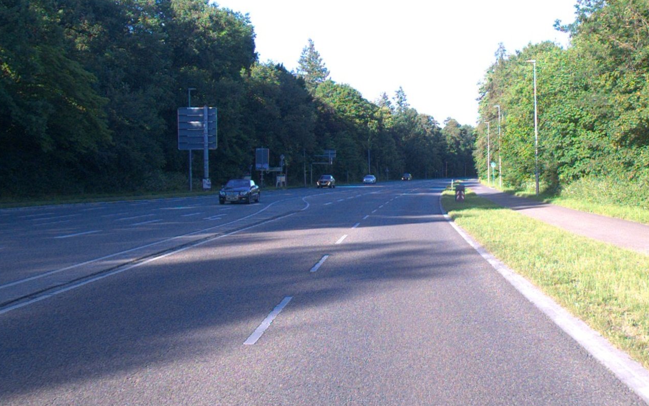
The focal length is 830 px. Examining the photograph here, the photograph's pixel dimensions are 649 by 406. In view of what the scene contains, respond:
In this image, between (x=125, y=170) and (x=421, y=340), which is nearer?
(x=421, y=340)

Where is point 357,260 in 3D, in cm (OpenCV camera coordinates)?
(64, 105, 1590)

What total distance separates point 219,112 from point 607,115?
42.3 metres

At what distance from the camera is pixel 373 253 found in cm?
1731

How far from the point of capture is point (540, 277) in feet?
41.4

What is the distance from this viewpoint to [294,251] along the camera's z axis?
17.7m

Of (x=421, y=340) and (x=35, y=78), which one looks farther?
(x=35, y=78)

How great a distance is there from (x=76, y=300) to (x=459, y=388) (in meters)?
6.26

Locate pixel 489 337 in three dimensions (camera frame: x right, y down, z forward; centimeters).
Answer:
(165, 129, 823)

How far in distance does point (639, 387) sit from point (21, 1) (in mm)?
41992

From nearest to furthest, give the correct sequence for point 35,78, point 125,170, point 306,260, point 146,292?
point 146,292, point 306,260, point 35,78, point 125,170

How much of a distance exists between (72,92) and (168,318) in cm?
4134

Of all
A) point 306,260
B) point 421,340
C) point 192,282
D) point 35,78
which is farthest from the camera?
point 35,78

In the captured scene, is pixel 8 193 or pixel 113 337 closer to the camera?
pixel 113 337

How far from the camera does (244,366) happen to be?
705 centimetres

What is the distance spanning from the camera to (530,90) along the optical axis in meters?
53.7

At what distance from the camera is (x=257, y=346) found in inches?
312

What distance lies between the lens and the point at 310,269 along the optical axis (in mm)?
14396

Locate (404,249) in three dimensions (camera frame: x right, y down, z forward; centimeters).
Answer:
(176, 99, 1830)

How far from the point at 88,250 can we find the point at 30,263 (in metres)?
2.68

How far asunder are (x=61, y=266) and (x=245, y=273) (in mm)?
3408

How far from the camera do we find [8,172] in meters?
47.8

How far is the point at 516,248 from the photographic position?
17940 mm
